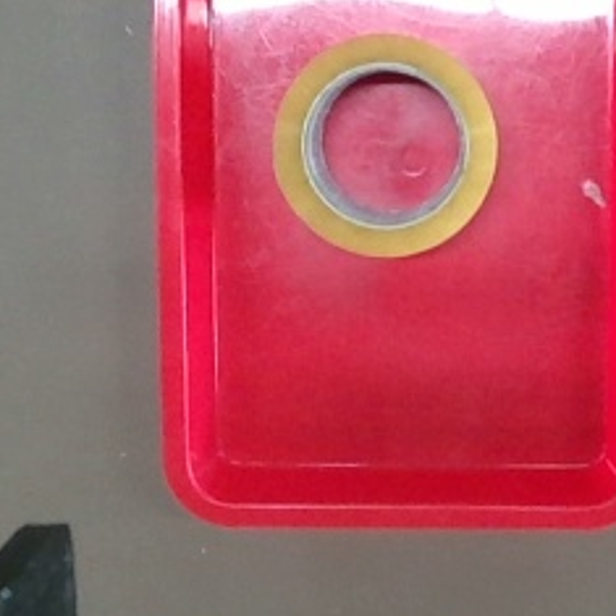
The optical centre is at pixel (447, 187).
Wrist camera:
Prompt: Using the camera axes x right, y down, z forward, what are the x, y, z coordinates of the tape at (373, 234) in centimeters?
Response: (-3.7, 2.4, 51.1)

